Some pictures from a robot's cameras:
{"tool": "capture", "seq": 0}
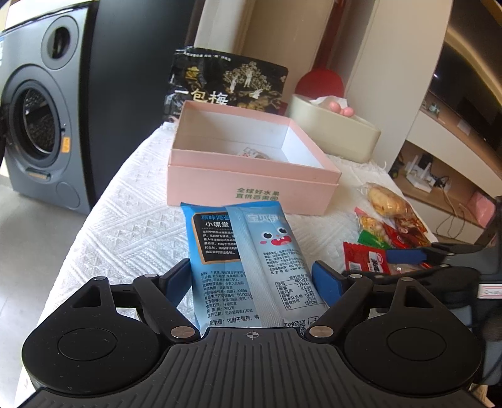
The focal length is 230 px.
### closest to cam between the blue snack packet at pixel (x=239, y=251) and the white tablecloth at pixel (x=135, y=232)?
blue snack packet

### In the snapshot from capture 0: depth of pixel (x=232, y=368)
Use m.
0.047

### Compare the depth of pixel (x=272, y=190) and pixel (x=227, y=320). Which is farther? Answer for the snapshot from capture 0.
pixel (x=272, y=190)

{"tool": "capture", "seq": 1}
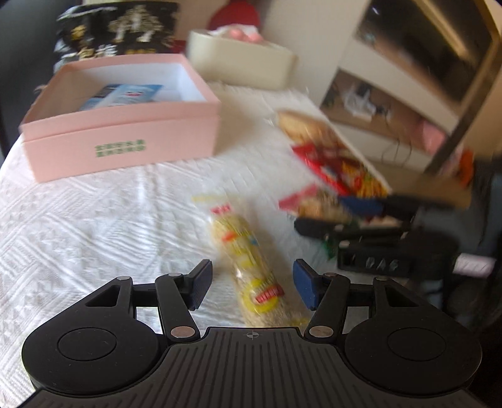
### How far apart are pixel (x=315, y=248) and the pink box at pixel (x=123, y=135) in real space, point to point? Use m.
0.205

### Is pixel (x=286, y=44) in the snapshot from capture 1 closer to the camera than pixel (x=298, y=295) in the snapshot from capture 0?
nope

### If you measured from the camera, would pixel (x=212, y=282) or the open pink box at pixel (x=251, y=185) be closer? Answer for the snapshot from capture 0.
pixel (x=212, y=282)

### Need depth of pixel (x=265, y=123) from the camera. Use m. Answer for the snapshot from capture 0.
0.402

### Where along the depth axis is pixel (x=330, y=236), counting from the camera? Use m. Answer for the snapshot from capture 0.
0.276

